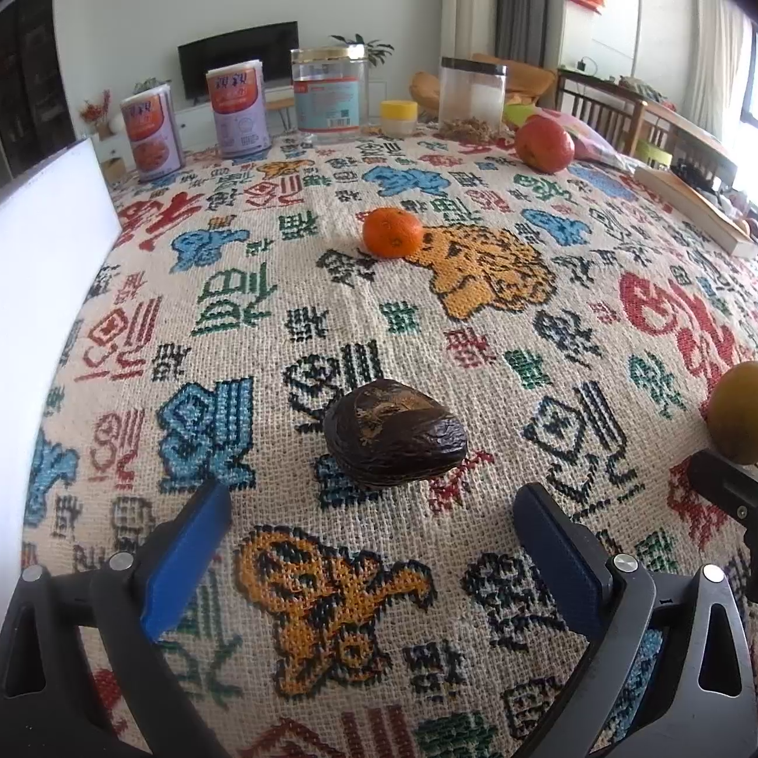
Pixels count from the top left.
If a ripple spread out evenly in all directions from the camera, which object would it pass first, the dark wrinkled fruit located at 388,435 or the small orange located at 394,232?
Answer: The dark wrinkled fruit.
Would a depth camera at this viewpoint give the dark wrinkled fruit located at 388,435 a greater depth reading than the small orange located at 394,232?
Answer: No.
